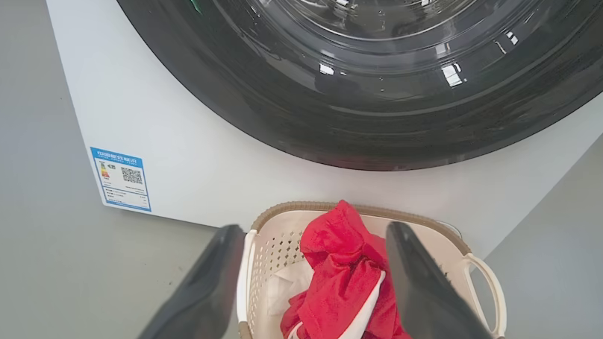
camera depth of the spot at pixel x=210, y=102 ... 14.2 inches.
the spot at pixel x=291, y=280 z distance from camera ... 19.3 inches.
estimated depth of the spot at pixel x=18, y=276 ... 18.3 inches.
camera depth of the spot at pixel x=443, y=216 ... 18.8 inches.
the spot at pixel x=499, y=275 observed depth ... 23.4 inches.
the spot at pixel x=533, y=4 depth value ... 11.4 inches.
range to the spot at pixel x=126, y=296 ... 18.5 inches.
